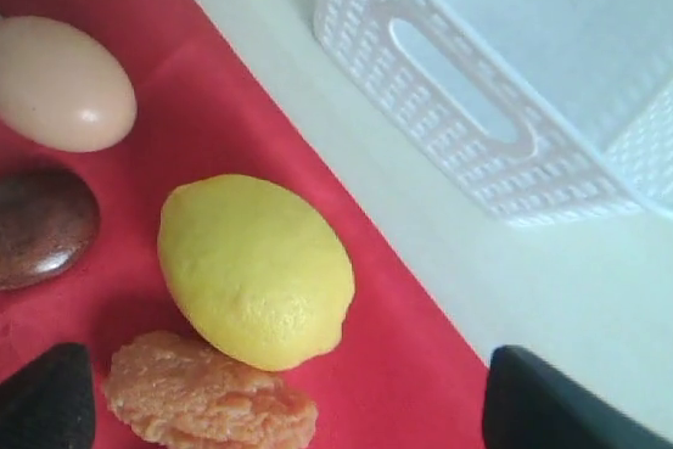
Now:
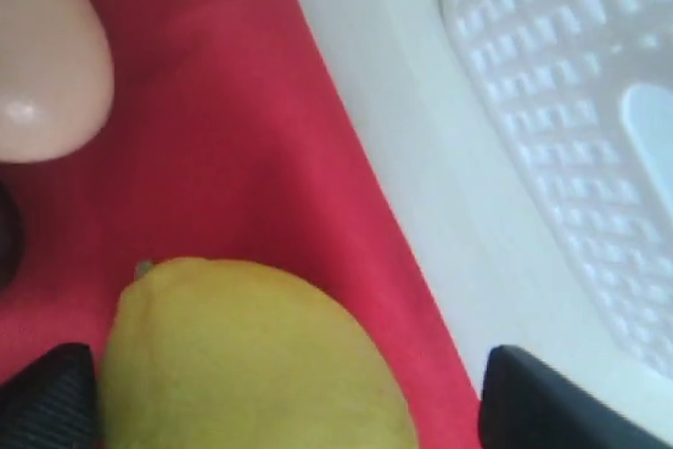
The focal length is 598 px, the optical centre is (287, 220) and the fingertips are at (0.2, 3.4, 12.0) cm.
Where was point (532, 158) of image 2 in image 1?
[388, 104]
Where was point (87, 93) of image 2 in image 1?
[122, 105]
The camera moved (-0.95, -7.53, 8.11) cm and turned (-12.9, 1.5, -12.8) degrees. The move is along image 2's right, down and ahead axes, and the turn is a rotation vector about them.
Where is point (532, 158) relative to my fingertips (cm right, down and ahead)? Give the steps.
Same point in image 1: (388, 104)
Lens distortion: small
With the camera's turn undone = (388, 104) rotated by (12.9, -1.5, 12.8) degrees = (419, -16)
Parallax in y = -16 - 158 = -174 px
Pixels from centre = -16 - 220 = -236 px
Depth = (focal length × move down - pixels from centre × move ahead) / parallax = (598 × (-7.53) - (-236) × 8.11) / (-174) = (-4502.94 - (-1913.96)) / (-174) = -2588.98 / (-174) = 14.9 cm
Right of the camera = (x - centre x) × depth / focal length = (532 - 287) × 14.9 / 598 = 6.1 cm
Down from the camera = (y - centre y) × depth / focal length = (158 - 220) × 14.9 / 598 = -1.5 cm
From the fingertips = (right, down, depth) - fingertips = (6.1, -1.5, 14.9) - (0.2, 3.4, 12.0) = (5.9, -4.9, 2.9) cm
Would the fingertips close on that exact spot? no
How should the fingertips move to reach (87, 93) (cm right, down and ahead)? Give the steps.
Same point in image 1: (122, 105)
Lens distortion: small
With the camera's turn undone = (122, 105) rotated by (12.9, -1.5, 12.8) degrees = (139, -84)
Parallax in y = -84 - 93 = -177 px
Pixels from centre = -84 - 220 = -304 px
Depth = (focal length × move down - pixels from centre × move ahead) / parallax = (598 × (-7.53) - (-304) × 8.11) / (-177) = (-4502.94 - (-2465.44)) / (-177) = -2037.5 / (-177) = 11.5 cm
Right of the camera = (x - centre x) × depth / focal length = (87 - 287) × 11.5 / 598 = -3.8 cm
Down from the camera = (y - centre y) × depth / focal length = (93 - 220) × 11.5 / 598 = -2.4 cm
From the fingertips = (right, down, depth) - fingertips = (-3.8, -2.4, 11.5) - (0.2, 3.4, 12.0) = (-4.0, -5.8, -0.5) cm
Would the fingertips close on that exact spot? no
